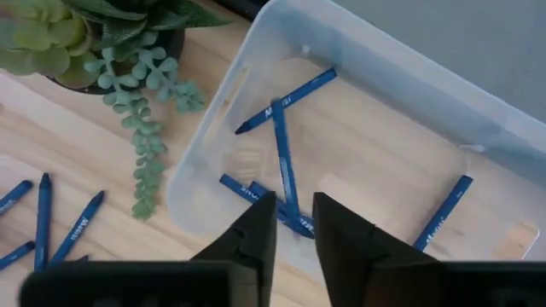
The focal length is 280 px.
Would the fingertips go beyond being level with the blue crayon at pixel <15, 194> if the gripper moved 8.4 centimeters the way it points?
A. Yes B. No
Answer: B
which direction does the blue pen at pixel <328, 75> need to be dragged to reach the blue crayon at pixel <15, 194>, right or left?
A. left B. right
Answer: A
is the blue pen at pixel <328, 75> down or up from the blue crayon at pixel <15, 194> in the photo? select one
A. down B. up
Answer: B
If we drive the gripper forward 7 centimeters, do the fingertips stop short of the point where they'd be even with the blue pen at pixel <328, 75>?
A. No B. Yes
Answer: B
